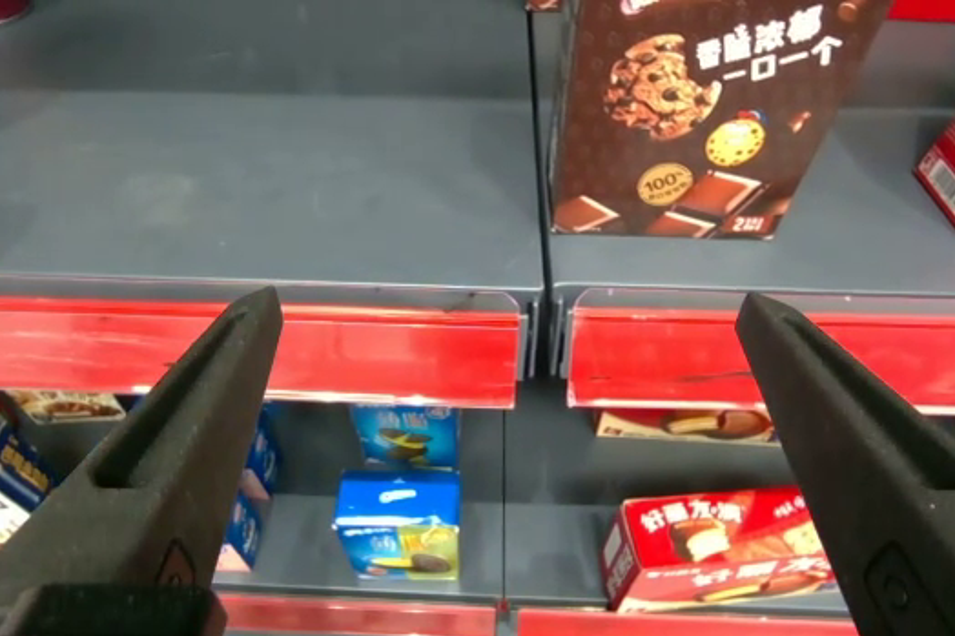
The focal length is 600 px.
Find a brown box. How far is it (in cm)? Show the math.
Pixel: (706, 81)
Endpoints: (556, 119), (831, 119)
Size in the image = 831 - 556 = 275 px
Real size ≈ 8.9 cm
Distance from the camera = focal length × real size / size in the image = 600 × 8.9 / 275 = 19.4 cm
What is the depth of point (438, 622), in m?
0.507
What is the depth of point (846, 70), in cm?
18.2
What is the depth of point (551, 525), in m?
0.548
